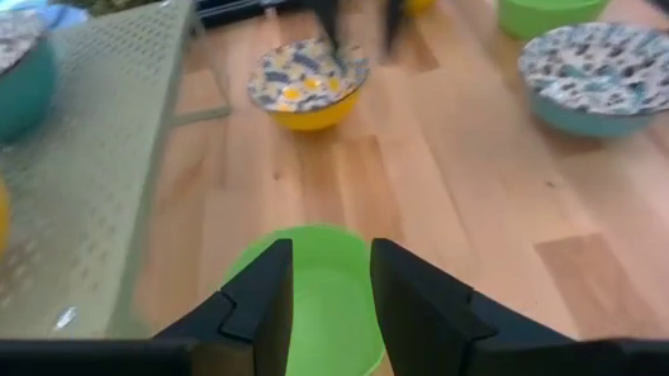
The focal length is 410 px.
Getting the TCP in line with the plain bright green round bowl at pixel [337, 343] takes 18 mm to the right and 141 mm down.
Relative to where the jaws point in the wrist view, the patterned bowl at pixel [611, 72] is 30 mm up.
The forward offset of the plain bright green round bowl at pixel [337, 343] from the gripper's fingertips along the gripper's pointing direction is 133 mm.
Taken left-right from the claw, the patterned bowl at pixel [611, 72] is located 266 mm to the right.
In the gripper's forward direction, the gap from the tips to the patterned bowl at pixel [611, 72] measures 276 mm.
